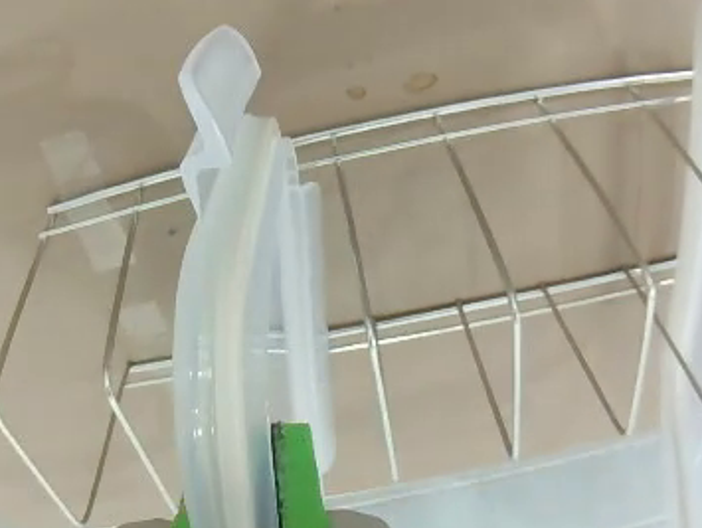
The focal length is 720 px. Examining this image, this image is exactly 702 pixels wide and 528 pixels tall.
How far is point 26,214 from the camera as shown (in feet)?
0.871

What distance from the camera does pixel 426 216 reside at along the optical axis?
27.6 centimetres

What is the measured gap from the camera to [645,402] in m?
0.344

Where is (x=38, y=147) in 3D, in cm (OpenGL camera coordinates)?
(-11.6, 4.5, -25.0)

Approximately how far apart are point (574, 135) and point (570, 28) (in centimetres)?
4.2

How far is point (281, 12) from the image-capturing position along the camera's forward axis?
230mm

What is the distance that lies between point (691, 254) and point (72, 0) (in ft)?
0.824

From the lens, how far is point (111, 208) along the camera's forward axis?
0.874ft

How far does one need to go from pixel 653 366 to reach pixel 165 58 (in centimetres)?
26.0

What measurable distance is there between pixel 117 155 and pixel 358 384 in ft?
0.487

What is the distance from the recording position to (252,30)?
23.3 centimetres

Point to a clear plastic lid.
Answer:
(230, 287)

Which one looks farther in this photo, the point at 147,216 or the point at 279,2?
the point at 147,216

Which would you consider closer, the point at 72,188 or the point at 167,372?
the point at 72,188

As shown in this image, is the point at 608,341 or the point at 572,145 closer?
the point at 572,145

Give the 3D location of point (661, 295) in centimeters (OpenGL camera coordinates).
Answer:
(13.9, -1.2, -30.3)

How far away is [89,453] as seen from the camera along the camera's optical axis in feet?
1.139

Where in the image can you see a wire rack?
(479, 287)

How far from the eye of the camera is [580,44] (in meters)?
0.238
